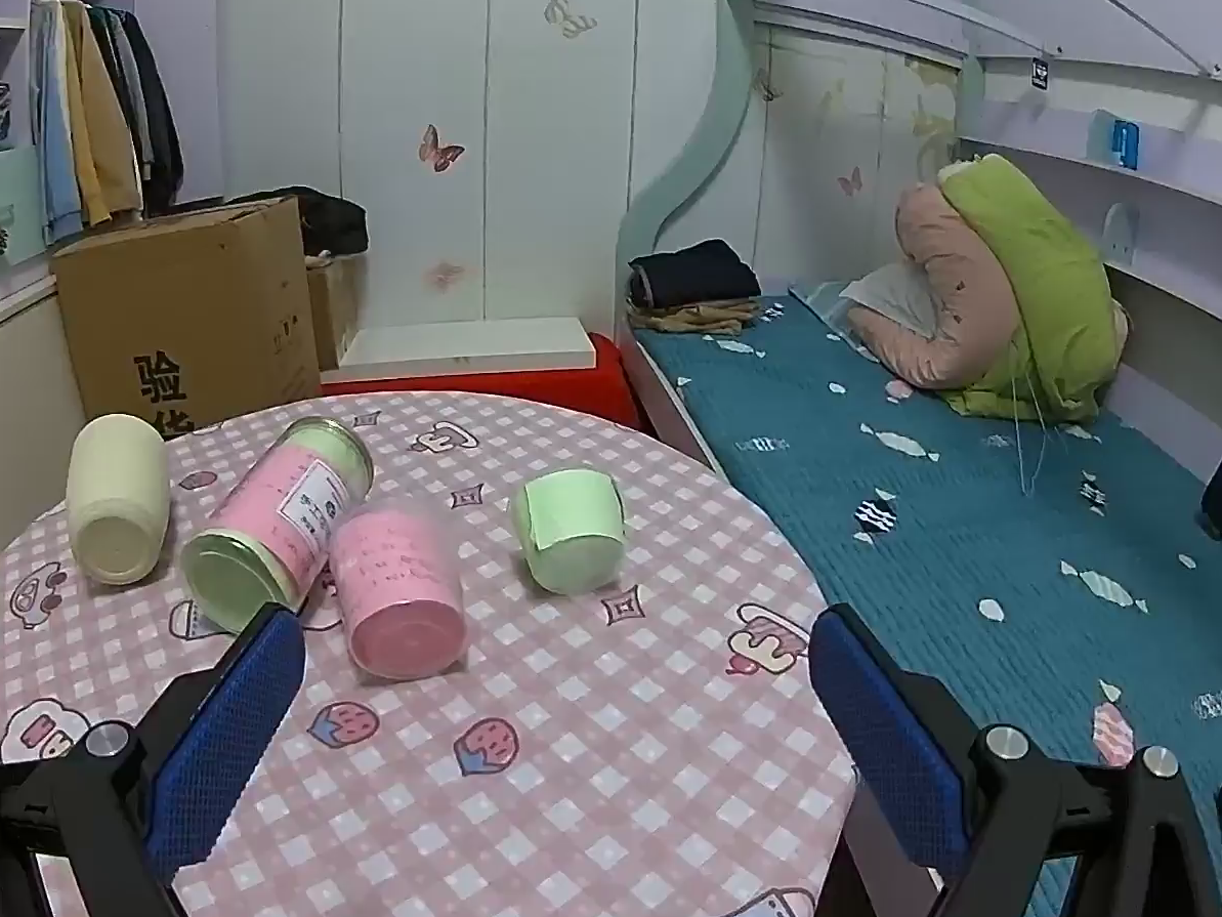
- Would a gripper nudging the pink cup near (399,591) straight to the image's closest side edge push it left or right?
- Left.
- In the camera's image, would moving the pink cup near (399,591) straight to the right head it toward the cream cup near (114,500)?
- No.
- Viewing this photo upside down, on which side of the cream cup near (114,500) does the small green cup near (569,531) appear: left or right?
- Left.
